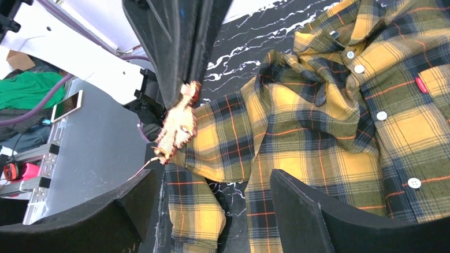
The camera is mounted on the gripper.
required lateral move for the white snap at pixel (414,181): Right.
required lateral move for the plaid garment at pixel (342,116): Right.
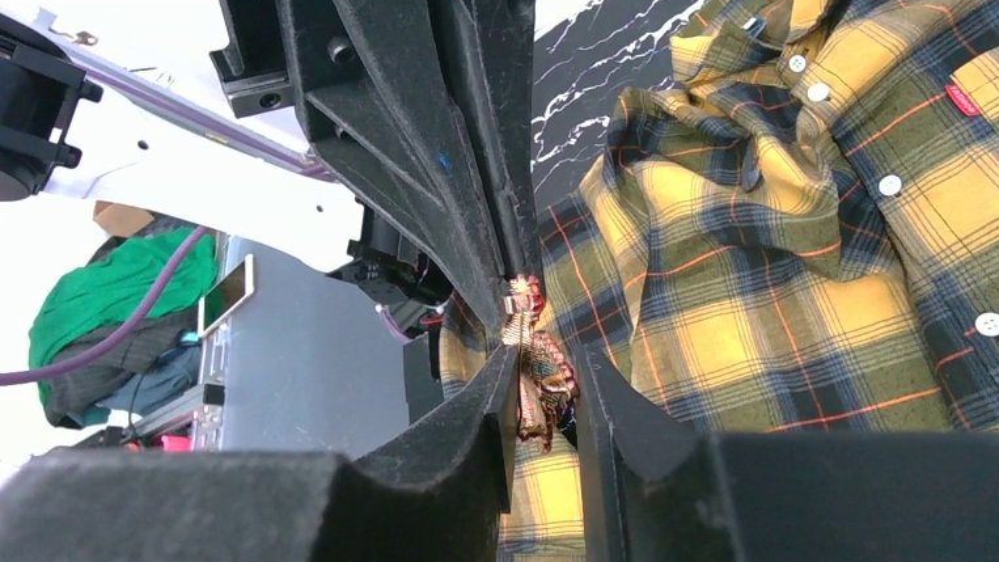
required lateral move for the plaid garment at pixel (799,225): Right.
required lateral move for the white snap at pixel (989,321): Right.
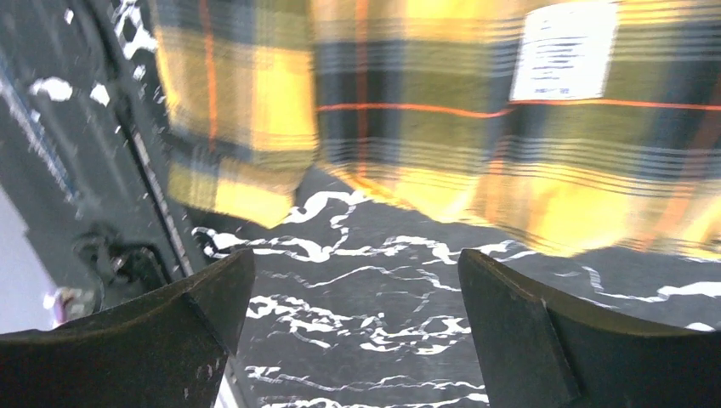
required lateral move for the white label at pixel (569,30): Right.
